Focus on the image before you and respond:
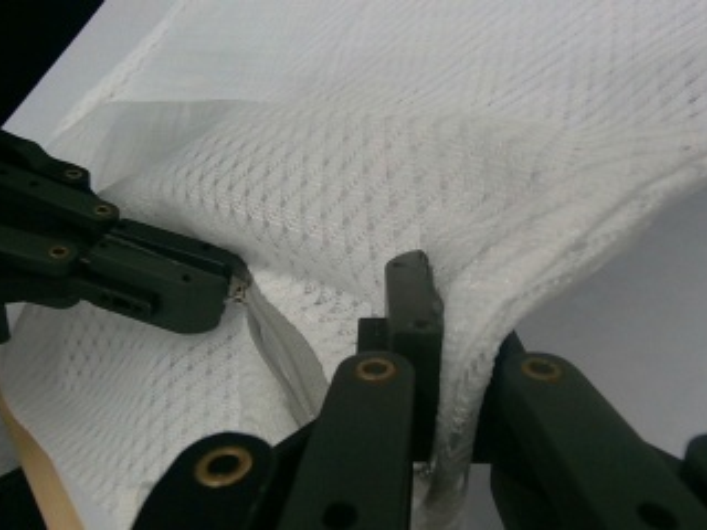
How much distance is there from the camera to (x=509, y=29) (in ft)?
0.60

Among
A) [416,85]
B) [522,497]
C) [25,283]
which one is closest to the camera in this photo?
[522,497]

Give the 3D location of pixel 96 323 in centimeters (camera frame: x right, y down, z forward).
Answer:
(-10.8, 2.5, 21.0)

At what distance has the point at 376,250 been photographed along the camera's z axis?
0.399 feet

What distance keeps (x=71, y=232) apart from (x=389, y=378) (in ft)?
0.47

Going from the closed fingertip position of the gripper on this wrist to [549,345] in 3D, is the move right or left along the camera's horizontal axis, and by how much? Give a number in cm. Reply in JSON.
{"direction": "right", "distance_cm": 3.5}

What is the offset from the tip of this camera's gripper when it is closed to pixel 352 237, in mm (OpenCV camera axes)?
(-17, -14, 16)

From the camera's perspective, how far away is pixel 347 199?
0.13 metres

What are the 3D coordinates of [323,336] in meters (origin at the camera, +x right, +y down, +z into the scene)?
(-0.008, 0.020, 0.136)

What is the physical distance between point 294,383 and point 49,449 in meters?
0.13

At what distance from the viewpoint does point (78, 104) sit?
0.36 meters

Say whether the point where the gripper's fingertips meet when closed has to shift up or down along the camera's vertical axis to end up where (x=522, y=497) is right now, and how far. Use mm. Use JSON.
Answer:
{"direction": "down", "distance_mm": 26}

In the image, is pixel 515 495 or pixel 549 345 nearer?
pixel 515 495

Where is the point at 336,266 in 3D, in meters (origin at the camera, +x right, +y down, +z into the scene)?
(-0.004, 0.000, 0.133)

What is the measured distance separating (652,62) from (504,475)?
12.6 centimetres

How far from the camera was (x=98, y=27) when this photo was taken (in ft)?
1.33

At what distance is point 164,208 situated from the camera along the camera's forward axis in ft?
0.61

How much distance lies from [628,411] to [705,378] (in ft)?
0.06

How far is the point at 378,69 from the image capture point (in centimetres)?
21.1

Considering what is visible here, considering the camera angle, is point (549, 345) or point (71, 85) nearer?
point (549, 345)

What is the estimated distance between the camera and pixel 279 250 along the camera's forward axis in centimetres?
15.3

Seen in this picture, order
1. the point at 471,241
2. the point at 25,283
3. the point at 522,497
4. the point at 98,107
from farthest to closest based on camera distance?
1. the point at 98,107
2. the point at 25,283
3. the point at 471,241
4. the point at 522,497

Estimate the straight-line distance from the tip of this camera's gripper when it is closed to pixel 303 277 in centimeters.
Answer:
5.0

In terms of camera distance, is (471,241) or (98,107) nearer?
(471,241)

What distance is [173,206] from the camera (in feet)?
0.60

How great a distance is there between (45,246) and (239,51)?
174mm

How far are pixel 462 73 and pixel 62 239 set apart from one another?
0.15 metres
